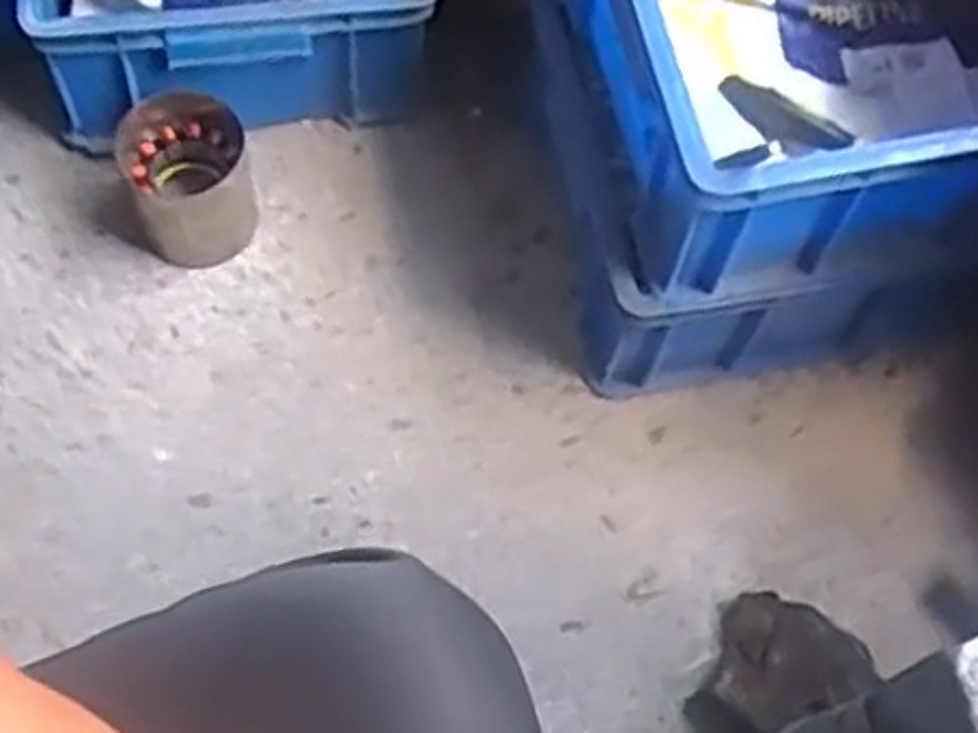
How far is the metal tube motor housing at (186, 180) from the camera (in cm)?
100.2
